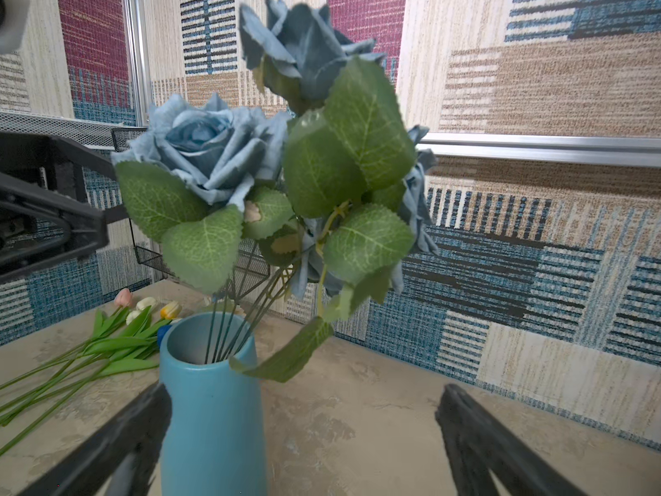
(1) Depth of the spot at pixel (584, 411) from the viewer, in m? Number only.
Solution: 0.495
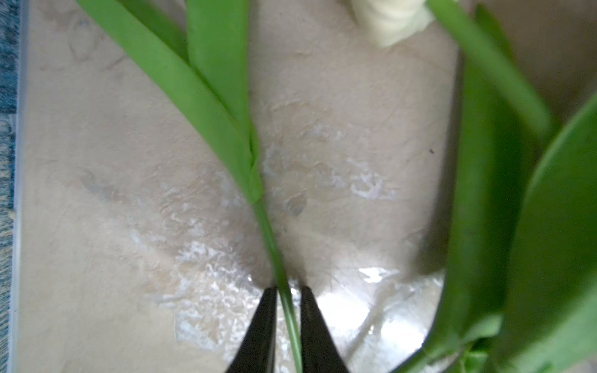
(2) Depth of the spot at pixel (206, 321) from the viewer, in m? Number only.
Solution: 0.104
